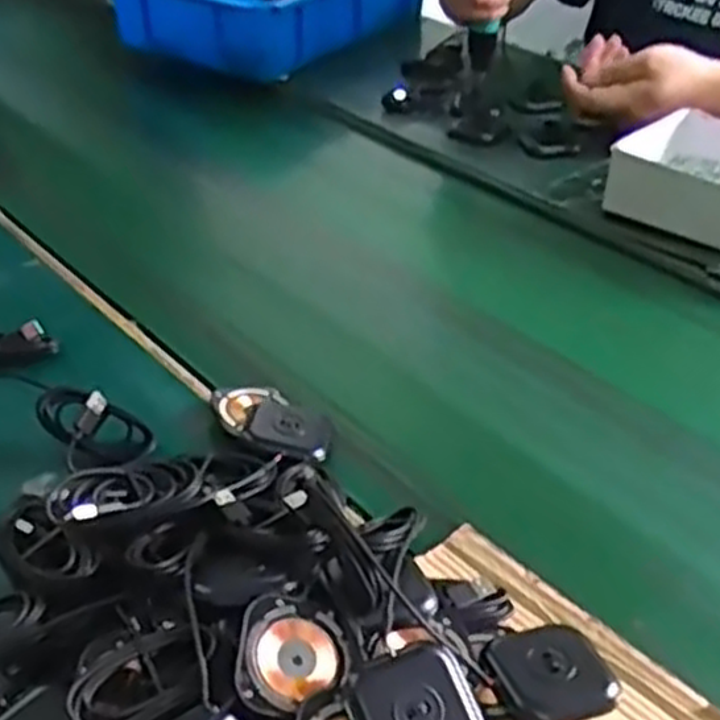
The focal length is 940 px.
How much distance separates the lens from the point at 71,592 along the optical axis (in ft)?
1.60

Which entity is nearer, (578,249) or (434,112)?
(578,249)

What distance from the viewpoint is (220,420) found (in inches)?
25.42

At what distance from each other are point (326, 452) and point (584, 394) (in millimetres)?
252

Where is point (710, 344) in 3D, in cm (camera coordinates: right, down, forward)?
(28.6, -1.1, 77.3)

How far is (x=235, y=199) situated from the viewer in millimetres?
1170

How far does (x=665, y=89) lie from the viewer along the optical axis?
0.95 m

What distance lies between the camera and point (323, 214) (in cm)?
111.5

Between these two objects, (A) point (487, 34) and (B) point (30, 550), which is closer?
(B) point (30, 550)

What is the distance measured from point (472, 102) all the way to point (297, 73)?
0.24m

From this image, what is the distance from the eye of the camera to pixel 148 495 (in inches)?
20.75

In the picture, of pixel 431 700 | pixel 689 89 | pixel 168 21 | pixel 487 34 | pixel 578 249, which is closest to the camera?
pixel 431 700

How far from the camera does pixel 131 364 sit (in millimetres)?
699

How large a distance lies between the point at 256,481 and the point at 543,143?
1.916 ft

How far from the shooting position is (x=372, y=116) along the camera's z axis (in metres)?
1.11

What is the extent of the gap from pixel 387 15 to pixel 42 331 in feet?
2.65

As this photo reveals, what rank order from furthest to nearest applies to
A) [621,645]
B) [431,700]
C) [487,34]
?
[487,34]
[621,645]
[431,700]

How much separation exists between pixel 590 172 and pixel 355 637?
64.8 centimetres

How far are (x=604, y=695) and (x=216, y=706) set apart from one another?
18.8cm

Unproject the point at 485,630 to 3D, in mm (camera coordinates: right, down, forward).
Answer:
(67, 144, 488)

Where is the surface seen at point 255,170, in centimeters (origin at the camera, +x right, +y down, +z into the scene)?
(-12.9, -23.0, 116.1)

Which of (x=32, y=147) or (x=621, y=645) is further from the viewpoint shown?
(x=32, y=147)

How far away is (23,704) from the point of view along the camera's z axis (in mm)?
448
